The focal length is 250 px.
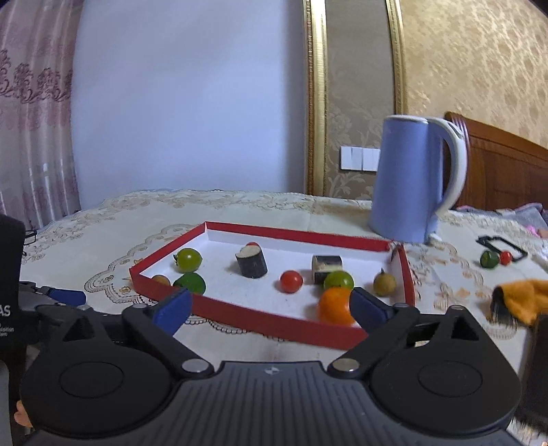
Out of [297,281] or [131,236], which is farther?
[131,236]

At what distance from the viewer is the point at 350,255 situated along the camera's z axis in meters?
0.36

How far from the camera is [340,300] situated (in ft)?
0.75

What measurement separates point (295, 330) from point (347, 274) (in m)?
0.10

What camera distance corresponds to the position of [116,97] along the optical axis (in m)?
0.95

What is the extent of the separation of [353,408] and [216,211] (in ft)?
1.88

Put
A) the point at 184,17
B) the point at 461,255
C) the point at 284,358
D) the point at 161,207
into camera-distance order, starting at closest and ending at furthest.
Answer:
the point at 284,358 < the point at 461,255 < the point at 161,207 < the point at 184,17

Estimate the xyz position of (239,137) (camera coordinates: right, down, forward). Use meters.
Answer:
(-0.130, -0.375, 1.005)

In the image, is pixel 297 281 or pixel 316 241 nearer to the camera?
pixel 297 281

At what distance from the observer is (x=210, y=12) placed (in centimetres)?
80.7

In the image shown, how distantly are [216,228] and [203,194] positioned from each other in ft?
1.22

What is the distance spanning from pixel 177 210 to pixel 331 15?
3.060 ft

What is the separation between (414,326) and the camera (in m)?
0.07

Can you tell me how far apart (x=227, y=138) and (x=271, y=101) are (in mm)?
235

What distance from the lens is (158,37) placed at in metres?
0.85

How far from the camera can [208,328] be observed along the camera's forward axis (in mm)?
236

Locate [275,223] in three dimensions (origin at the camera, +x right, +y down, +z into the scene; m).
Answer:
(0.007, -0.011, 0.520)

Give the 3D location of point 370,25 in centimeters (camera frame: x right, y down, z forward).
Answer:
(39.7, -81.5, 72.5)

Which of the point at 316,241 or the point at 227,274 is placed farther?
the point at 316,241

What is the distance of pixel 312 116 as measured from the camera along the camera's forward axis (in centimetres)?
86.4

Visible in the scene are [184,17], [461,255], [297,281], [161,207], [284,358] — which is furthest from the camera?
[184,17]

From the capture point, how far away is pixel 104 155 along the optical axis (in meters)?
1.04

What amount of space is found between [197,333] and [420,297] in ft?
0.84
